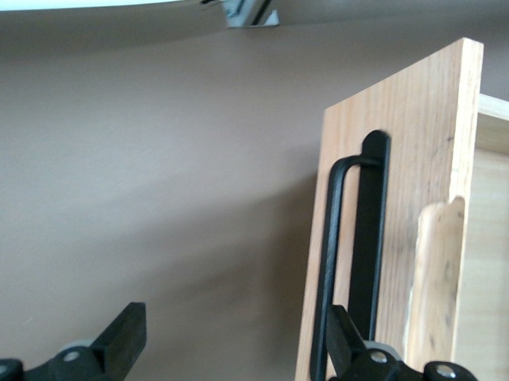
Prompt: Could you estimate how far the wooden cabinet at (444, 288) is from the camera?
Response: 17.1 centimeters.

